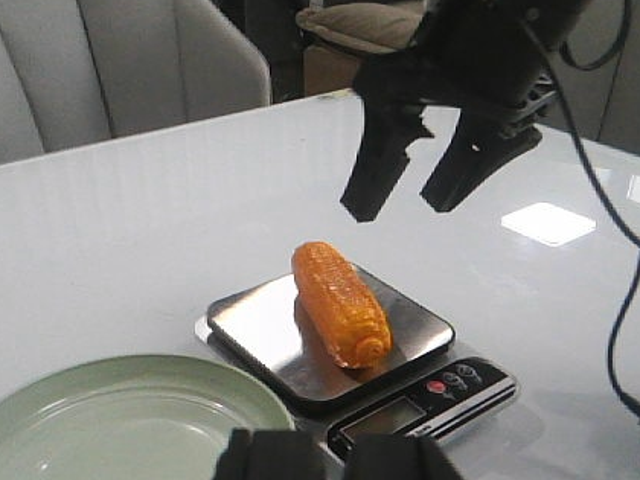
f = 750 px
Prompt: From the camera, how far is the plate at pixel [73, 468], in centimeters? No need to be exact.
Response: About 44 cm.

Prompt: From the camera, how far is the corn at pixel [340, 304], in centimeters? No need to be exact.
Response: About 48 cm.

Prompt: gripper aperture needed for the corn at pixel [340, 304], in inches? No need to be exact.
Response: About 2 in.

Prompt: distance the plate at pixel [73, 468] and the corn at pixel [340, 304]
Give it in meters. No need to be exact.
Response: About 0.19 m.

